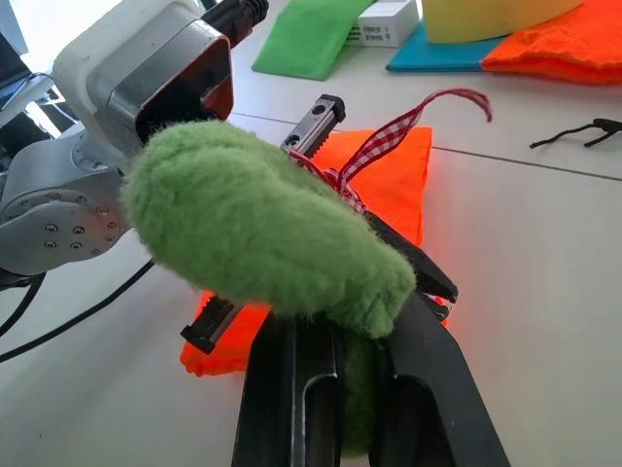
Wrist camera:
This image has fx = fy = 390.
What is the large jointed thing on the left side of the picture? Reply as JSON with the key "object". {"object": "robot arm"}
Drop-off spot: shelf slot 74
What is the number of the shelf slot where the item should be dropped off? The item should go in shelf slot 74.
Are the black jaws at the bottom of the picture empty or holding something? They are holding something soft and fuzzy.
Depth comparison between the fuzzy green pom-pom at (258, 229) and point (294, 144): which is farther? point (294, 144)
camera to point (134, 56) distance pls roughly 10.5 cm
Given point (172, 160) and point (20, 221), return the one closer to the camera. point (172, 160)
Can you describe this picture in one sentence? Black gripper jaws hold a fuzzy green object with a red and white checked ribbon above a pale table, with another robot arm and colourful pieces of fabric nearby.
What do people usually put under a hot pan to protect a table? A trivet or heatproof mat
